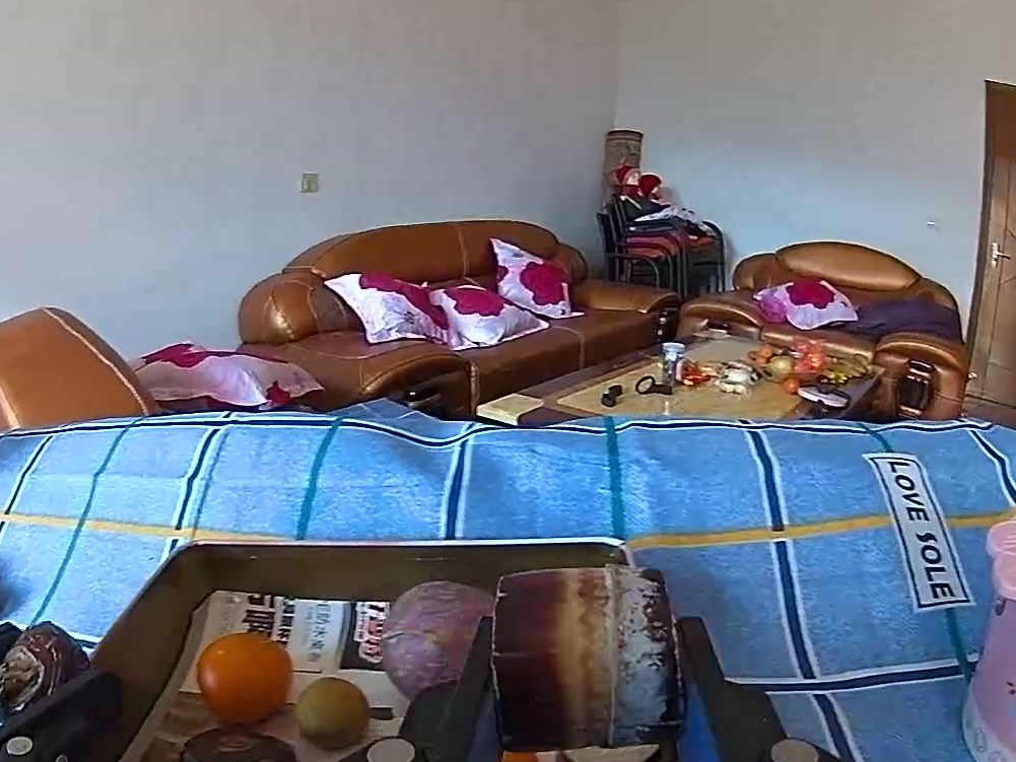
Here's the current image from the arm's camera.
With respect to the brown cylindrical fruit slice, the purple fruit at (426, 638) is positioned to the left in the frame.
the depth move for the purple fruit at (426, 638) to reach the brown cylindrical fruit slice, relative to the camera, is closer
